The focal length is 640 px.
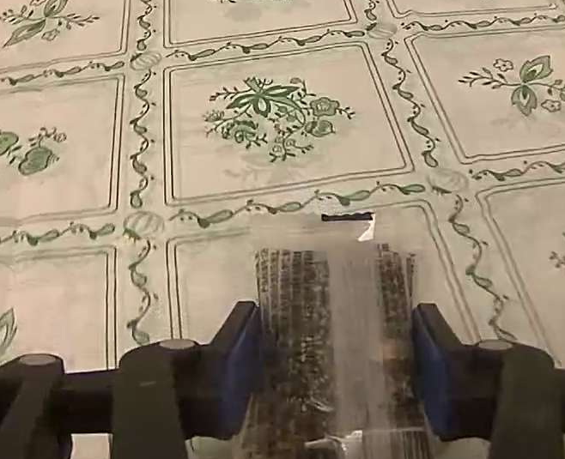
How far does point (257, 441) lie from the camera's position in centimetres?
13.6

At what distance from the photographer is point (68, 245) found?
0.654 feet

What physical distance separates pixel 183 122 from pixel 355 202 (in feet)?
0.238

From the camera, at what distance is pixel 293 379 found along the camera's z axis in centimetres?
14.1

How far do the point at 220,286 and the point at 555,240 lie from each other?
4.15 inches

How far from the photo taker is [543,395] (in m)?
0.085

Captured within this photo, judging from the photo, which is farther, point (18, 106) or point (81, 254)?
point (18, 106)

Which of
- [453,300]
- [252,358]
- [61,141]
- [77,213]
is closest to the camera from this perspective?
[252,358]

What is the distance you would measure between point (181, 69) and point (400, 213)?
10.9 centimetres

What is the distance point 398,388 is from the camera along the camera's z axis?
137 mm

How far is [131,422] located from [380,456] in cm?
6.8

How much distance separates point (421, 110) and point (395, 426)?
0.439 ft

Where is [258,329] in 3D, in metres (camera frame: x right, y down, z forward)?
(-0.006, 0.022, 0.142)

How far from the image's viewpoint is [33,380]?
91 millimetres

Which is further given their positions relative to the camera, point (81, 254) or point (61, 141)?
point (61, 141)

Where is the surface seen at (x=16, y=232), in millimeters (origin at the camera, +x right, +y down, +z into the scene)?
(-89, 3, 203)

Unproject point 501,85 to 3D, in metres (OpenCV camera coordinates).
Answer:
(0.086, -0.056, 0.238)

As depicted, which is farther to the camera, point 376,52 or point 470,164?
point 376,52

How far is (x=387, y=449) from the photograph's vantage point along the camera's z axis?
13.1 centimetres

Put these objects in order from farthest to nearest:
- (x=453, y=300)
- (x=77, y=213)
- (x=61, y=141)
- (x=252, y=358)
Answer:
(x=61, y=141), (x=77, y=213), (x=453, y=300), (x=252, y=358)

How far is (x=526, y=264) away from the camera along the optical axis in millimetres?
187

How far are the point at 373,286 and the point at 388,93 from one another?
0.353 feet

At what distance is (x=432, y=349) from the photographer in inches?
4.63
